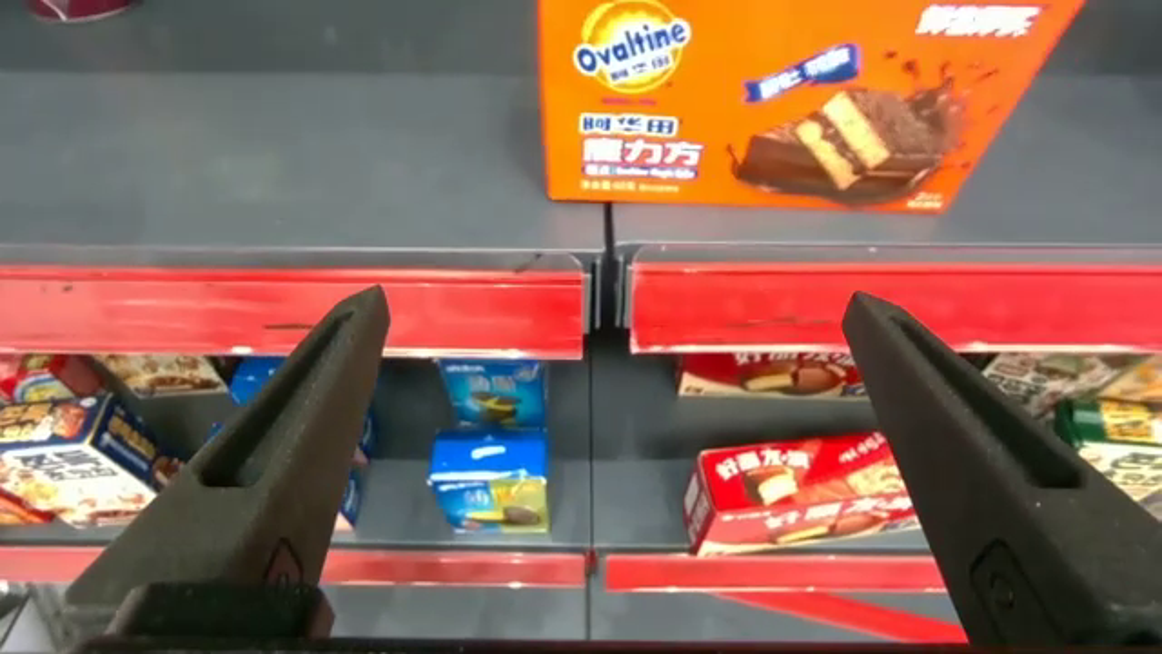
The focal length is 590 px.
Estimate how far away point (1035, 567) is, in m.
0.072
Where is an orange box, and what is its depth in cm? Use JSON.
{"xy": [781, 100], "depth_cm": 23.6}
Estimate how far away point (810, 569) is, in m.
0.589
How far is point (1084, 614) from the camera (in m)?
0.065
